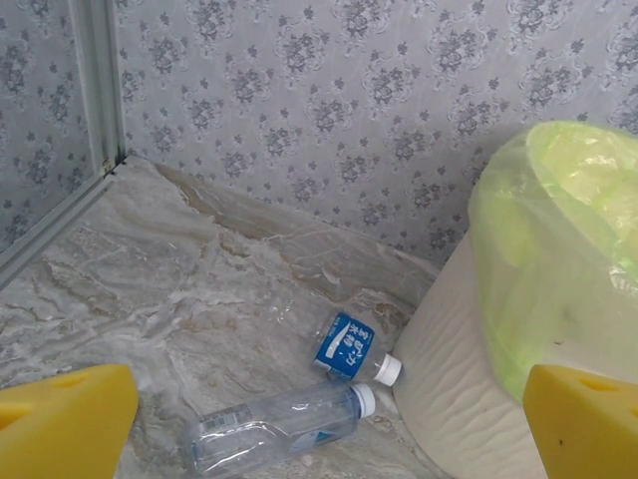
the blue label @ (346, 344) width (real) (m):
0.046
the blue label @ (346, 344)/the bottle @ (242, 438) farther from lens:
blue label
